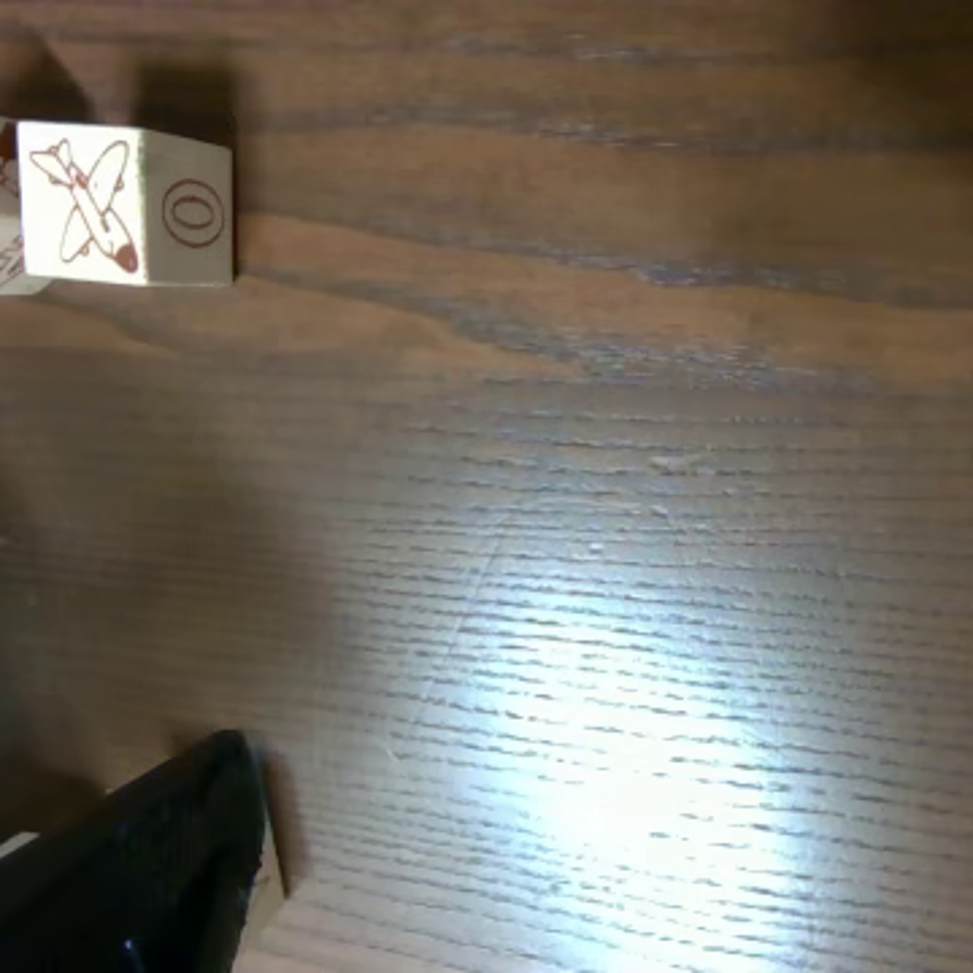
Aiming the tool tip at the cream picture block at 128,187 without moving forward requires 0.096 m left and 0.053 m up.
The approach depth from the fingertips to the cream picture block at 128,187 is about 0.106 m.
